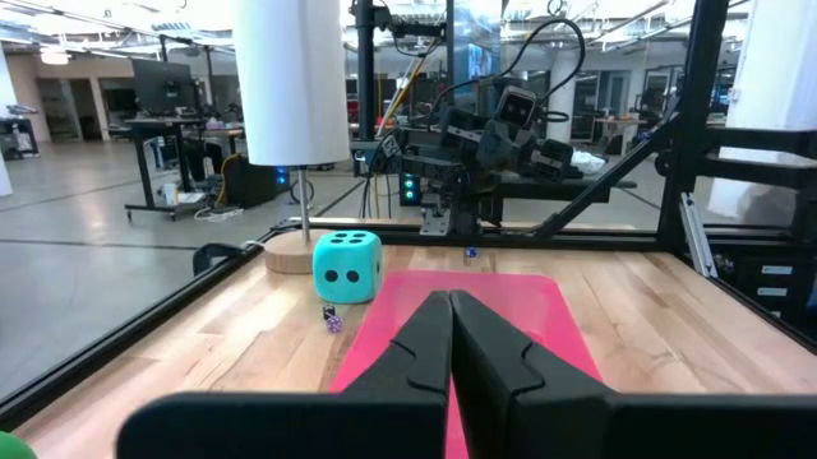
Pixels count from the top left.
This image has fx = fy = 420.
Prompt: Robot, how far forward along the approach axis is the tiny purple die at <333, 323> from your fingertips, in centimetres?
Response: 31.8

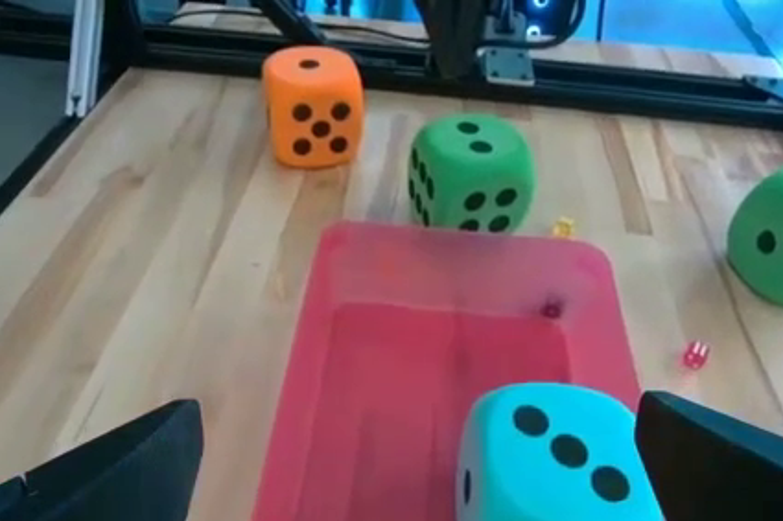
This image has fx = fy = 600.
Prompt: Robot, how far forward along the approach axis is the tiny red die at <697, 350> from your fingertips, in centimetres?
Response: 27.8

